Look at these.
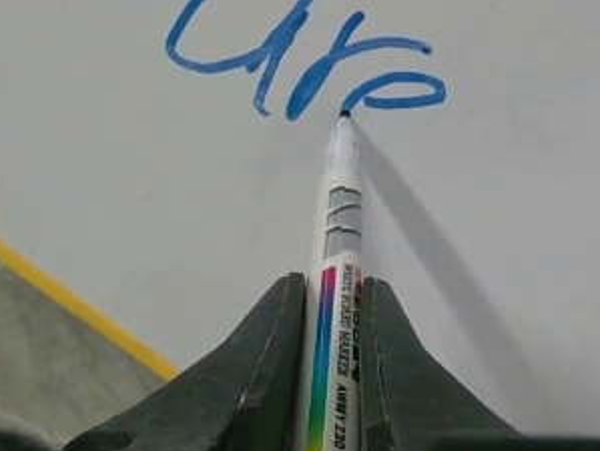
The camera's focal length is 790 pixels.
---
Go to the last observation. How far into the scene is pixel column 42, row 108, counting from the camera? roughly 228 millimetres
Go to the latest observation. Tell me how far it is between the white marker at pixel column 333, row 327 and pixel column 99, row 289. roughly 137 millimetres
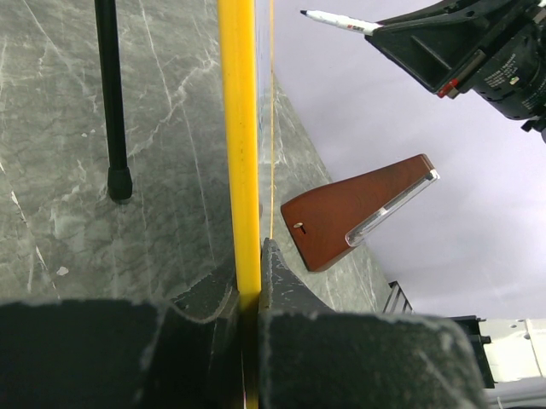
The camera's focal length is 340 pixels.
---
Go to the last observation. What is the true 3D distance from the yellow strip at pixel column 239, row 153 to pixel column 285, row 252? roughly 377 millimetres
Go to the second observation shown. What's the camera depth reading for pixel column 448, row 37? roughly 290 millimetres
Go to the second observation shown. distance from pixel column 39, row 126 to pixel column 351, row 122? roughly 607 millimetres
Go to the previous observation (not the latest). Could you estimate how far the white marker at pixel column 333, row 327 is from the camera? roughly 129 millimetres
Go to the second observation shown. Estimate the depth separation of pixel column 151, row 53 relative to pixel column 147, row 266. roughly 142 millimetres
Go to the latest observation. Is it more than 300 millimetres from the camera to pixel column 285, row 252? yes
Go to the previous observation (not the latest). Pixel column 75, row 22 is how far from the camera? roughly 215 millimetres
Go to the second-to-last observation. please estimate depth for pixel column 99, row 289 roughly 249 millimetres
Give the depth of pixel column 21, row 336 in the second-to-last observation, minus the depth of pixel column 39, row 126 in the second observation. 61 millimetres
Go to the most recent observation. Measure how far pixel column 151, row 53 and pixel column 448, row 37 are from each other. roughly 330 millimetres
